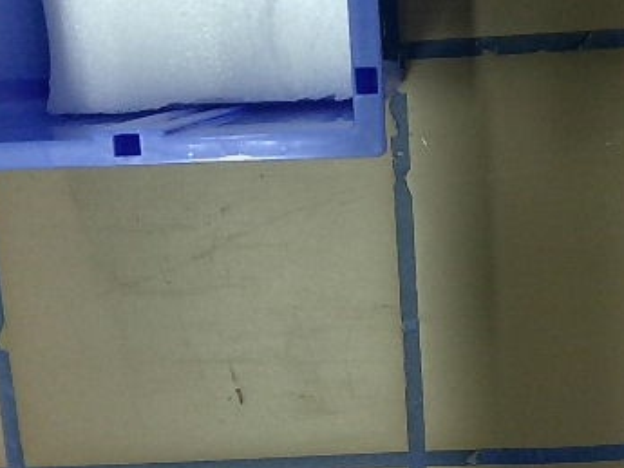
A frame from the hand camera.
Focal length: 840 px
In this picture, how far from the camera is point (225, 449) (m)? 0.518 metres
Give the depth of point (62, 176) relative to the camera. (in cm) 49.6 centimetres
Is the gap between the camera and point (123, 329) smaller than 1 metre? yes
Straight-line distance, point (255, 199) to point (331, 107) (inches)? 3.2 inches
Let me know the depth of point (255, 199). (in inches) 19.0 inches
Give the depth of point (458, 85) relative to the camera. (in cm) 45.3 centimetres
